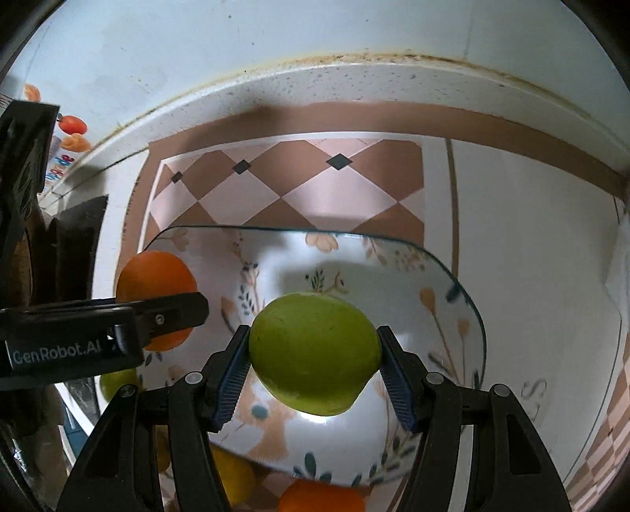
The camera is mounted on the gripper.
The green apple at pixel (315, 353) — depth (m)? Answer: 0.082 meters
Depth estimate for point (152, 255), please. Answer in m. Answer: 0.124 meters
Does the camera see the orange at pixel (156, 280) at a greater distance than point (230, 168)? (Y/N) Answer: N
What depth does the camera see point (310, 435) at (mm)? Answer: 133 millimeters
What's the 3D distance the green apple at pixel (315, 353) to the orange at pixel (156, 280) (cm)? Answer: 9.6 centimeters
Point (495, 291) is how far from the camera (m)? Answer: 0.124 meters
